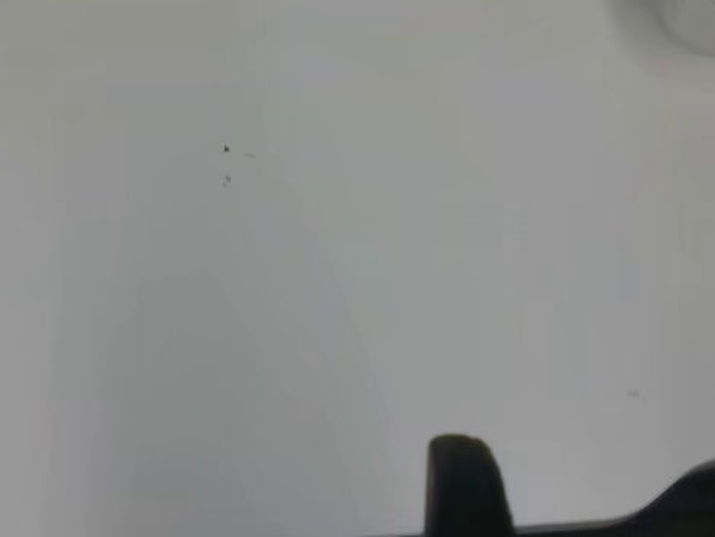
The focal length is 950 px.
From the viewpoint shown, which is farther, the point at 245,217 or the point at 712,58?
the point at 712,58

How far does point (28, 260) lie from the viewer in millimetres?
551

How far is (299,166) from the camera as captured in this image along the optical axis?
0.58m

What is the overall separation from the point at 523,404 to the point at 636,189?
15.4 cm

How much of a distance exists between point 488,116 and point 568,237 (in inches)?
3.75

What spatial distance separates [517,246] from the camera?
55.4cm

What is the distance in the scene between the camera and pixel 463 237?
557mm

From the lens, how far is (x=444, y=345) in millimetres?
526

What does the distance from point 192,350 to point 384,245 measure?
0.13 metres

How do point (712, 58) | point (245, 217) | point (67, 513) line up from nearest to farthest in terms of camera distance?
point (67, 513) < point (245, 217) < point (712, 58)

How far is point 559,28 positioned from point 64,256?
34.5 centimetres

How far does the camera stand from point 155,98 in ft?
1.98

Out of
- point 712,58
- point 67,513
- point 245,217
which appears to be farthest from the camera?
point 712,58

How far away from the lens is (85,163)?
582mm

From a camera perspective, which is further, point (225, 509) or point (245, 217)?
point (245, 217)

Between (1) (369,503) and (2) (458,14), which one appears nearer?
(1) (369,503)

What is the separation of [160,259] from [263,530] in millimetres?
170

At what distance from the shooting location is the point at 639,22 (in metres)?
0.63

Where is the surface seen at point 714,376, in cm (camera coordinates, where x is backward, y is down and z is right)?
(-51.7, 5.8, 19.0)

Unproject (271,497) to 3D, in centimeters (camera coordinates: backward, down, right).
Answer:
(-48.7, 11.9, -4.4)

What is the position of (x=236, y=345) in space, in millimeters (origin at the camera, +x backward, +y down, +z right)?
(-526, 43, -68)

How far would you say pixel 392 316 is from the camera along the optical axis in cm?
53.4

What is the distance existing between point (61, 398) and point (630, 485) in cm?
30.4
